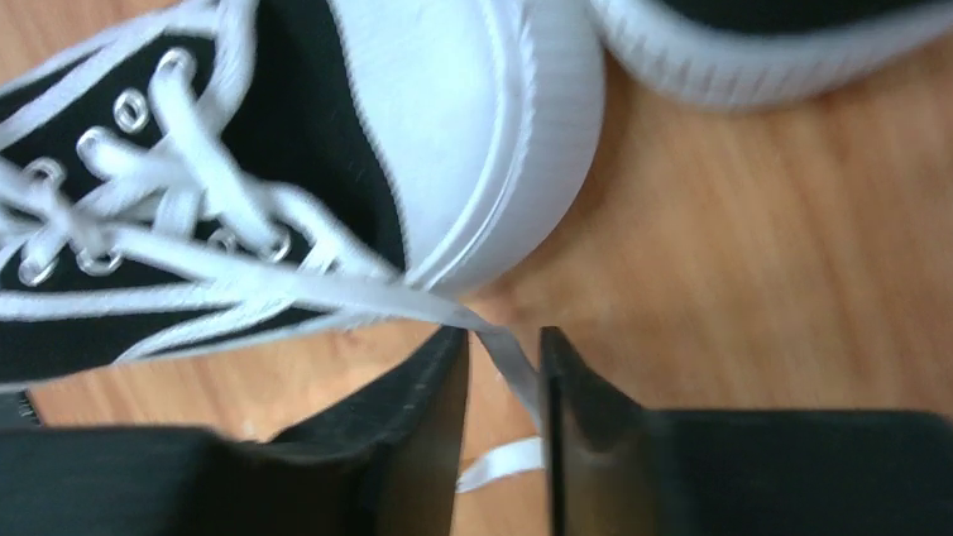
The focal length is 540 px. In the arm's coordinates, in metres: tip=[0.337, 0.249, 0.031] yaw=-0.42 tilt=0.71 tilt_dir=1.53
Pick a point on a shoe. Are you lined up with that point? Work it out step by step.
Shoe: at (736, 37)
Going straight down, the gripper lands at: (513, 322)
Error right in the picture ~ 0.053 m
Error up in the picture ~ 0.067 m
Picture right, in the arm's axes = (cos(yaw), sin(yaw)) = (cos(-0.42), sin(-0.42)) = (0.913, -0.408)
Picture up, in the arm's axes = (-sin(yaw), cos(yaw)) = (0.408, 0.913)
Move = error right * picture right + error up * picture up = 0.053 * (0.913, -0.408) + 0.067 * (0.408, 0.913) = (0.076, 0.040) m
Target = tip + move = (0.337, 0.249) + (0.076, 0.040) = (0.413, 0.289) m
Distance to move = sqrt(0.076**2 + 0.040**2) = 0.086 m
Lined up (within 0.02 m)? 0.086 >= 0.02, so no
